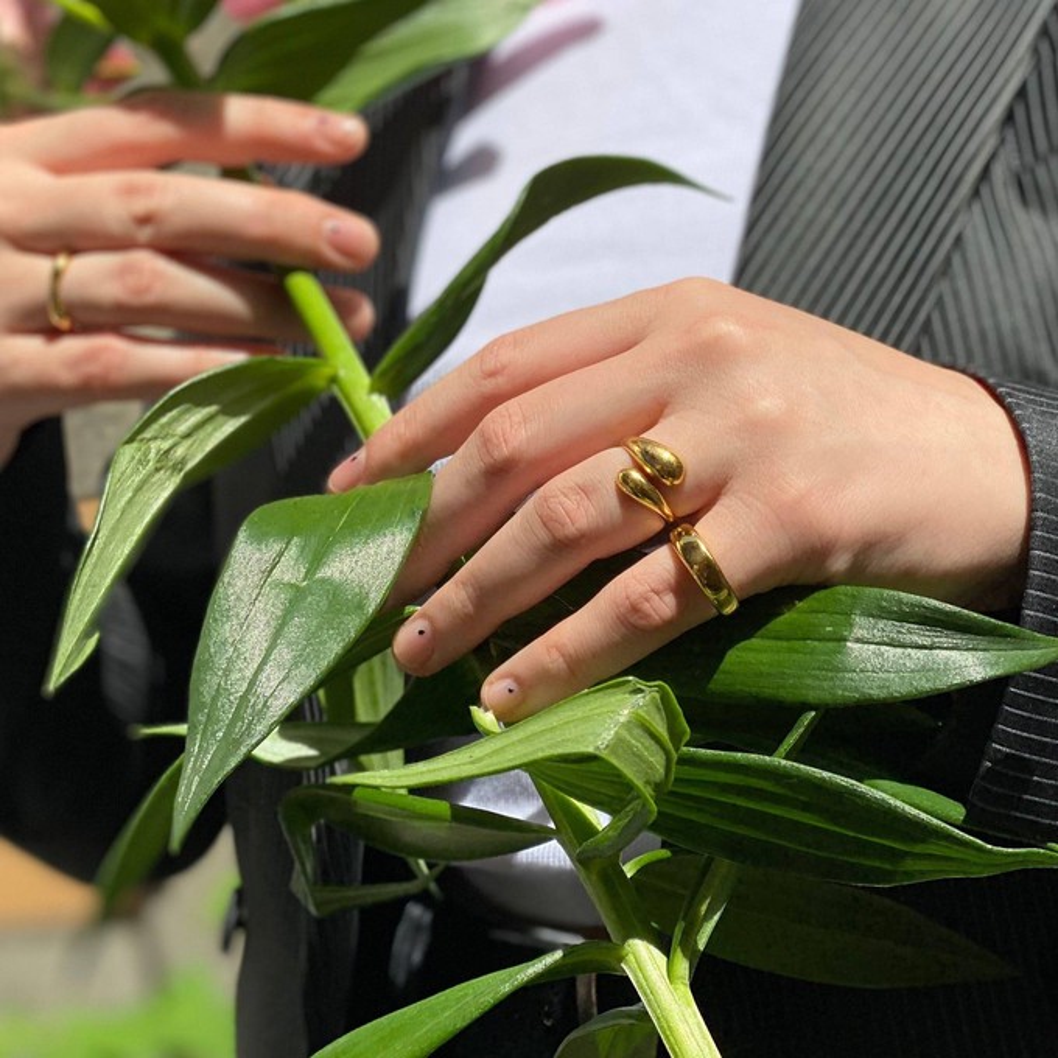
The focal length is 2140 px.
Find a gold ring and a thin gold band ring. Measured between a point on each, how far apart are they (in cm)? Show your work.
Gold ring: at (651, 475), depth ≈ 40.1 cm
Thin gold band ring: at (56, 294), depth ≈ 58.5 cm
Difference in the image plane ≈ 16.1 cm
Depth difference = 58.5 - 40.1 = 18.4 cm
Distance = √(difference in the image plane² + depth difference²) = √(16.1² + 18.4²) = 24.4 cm
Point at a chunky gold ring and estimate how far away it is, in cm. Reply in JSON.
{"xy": [704, 568], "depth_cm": 39.8}
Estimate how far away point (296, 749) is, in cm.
44.0
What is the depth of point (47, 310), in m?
0.587
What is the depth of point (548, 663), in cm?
40.5
